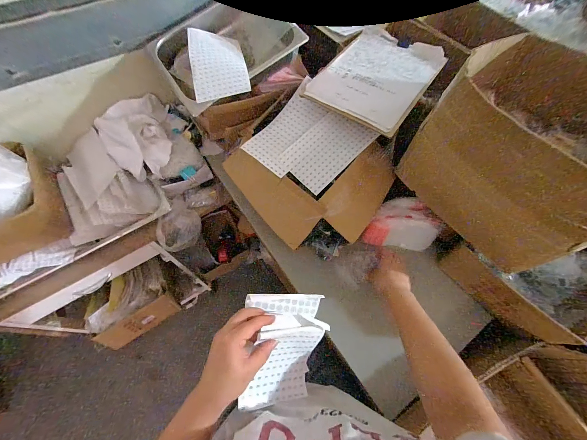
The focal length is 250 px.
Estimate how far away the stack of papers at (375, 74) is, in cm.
59.2
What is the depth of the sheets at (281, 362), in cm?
40.5
